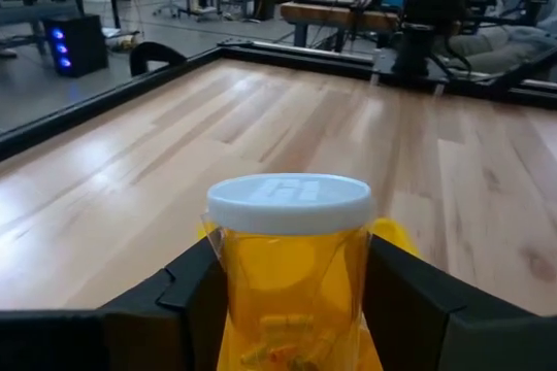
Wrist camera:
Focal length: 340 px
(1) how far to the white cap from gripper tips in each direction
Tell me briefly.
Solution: Move 1.0 cm to the left, 2.4 cm up and 2.2 cm back.
